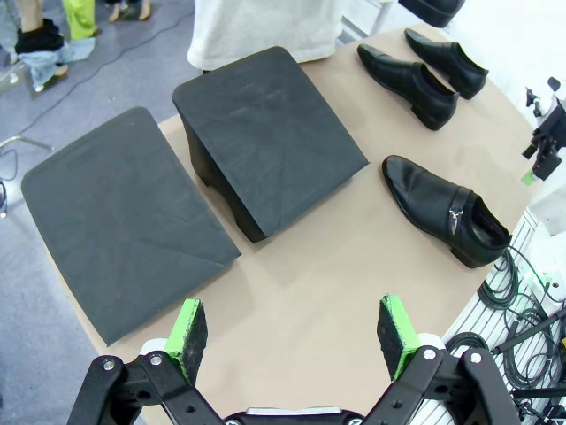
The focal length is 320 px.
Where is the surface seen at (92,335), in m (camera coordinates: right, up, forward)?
(-0.274, -0.171, 0.380)

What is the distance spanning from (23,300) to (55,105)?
1.172m

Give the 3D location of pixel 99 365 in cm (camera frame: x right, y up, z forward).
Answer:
(-6.0, -4.9, 8.5)

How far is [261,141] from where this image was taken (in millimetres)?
446

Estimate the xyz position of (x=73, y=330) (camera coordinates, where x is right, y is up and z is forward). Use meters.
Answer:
(-0.907, -0.497, 1.112)

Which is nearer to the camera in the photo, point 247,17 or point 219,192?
point 219,192

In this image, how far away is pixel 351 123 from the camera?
602mm

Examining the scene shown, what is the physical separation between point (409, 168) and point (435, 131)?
0.184 metres

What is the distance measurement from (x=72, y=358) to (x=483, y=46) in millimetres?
2364

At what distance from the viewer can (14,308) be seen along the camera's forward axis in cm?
107.5

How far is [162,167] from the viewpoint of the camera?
39.1cm

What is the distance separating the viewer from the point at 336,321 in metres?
0.452

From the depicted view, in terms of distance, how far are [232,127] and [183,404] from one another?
1.319 ft

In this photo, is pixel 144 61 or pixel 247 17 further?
pixel 144 61

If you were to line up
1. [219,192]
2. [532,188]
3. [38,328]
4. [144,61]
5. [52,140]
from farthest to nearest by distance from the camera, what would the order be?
[144,61] → [52,140] → [38,328] → [532,188] → [219,192]

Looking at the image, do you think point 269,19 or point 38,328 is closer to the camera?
point 269,19

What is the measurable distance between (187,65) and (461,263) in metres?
1.855

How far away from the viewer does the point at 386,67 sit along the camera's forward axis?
0.621m

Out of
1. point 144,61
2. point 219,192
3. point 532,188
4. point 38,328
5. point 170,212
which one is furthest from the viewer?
point 144,61

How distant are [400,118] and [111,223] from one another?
58.4cm

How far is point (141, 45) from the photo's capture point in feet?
5.919

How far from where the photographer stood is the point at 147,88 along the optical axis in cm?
166.7

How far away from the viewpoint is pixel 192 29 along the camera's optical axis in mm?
1919
